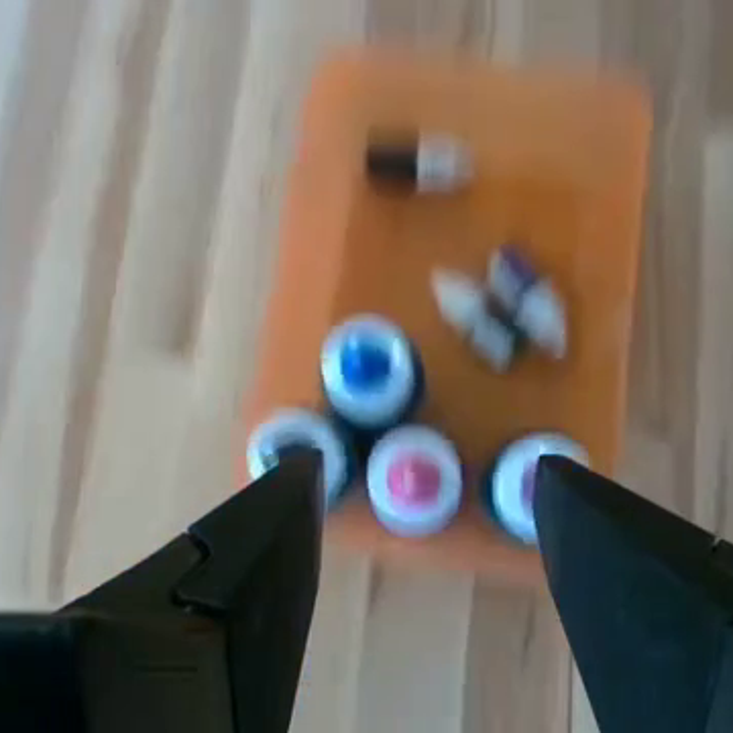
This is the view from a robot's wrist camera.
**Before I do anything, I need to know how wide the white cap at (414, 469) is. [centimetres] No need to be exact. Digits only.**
3

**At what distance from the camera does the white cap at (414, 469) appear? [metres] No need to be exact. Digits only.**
0.19

